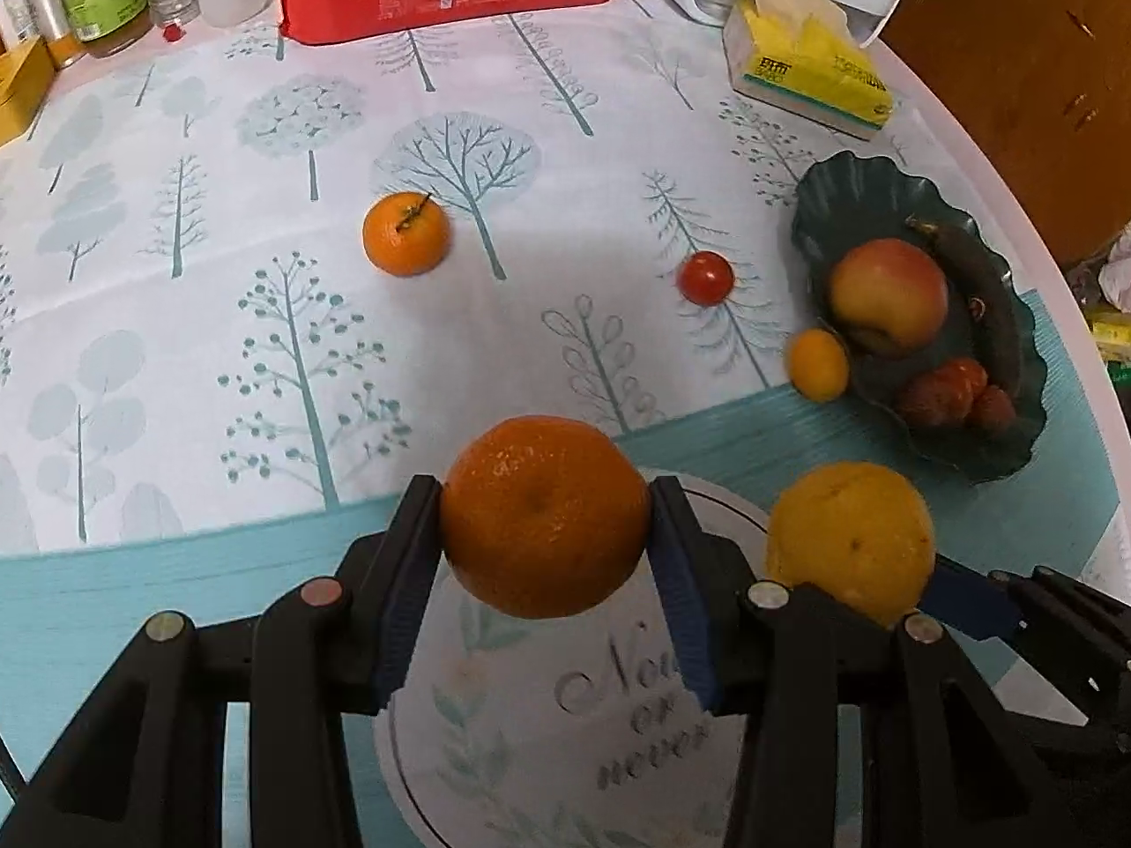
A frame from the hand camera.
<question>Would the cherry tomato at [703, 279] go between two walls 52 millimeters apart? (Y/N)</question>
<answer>Y.</answer>
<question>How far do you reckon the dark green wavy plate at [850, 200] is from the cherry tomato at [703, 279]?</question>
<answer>Approximately 162 millimeters.</answer>
